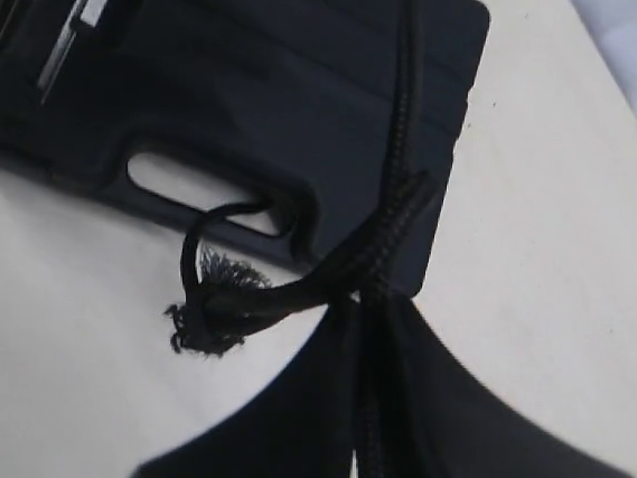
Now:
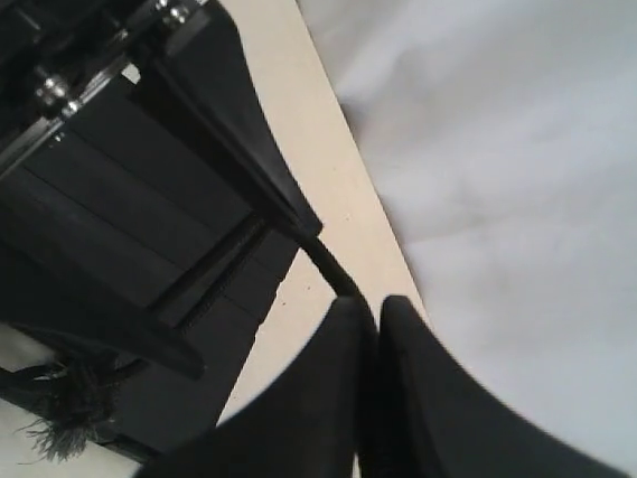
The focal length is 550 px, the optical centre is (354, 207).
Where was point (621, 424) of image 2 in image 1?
out of view
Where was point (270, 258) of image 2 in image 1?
[455, 64]
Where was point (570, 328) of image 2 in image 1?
out of view
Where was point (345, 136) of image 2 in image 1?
out of view
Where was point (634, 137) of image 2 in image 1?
out of view
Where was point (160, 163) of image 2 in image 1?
out of view
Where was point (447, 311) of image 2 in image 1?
out of view
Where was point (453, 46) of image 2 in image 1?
out of view
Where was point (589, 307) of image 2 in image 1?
out of view
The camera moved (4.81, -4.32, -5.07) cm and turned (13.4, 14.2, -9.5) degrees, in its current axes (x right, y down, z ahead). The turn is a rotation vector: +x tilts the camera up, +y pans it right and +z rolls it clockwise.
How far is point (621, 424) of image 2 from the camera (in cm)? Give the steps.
In image 1: out of view, so can't triangulate
Estimated depth ≈ 52.7 cm
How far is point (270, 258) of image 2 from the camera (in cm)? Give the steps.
In image 1: (455, 64)
Lens distortion: small
With the camera's turn undone = (455, 64) rotated by (-13.4, -14.2, 9.5) degrees = (327, 204)
Disparity in x = 327 - 270 = 57 px
Pixels from centre = 327 - 354 = -27 px
Depth = (focal length * move right - pixels from centre * move ahead) / disparity = (550 * 4.81 - (-27) * (-5.07)) / 57 = (2645.5 - 136.89) / 57 = 2508.61 / 57 = 44.0 cm
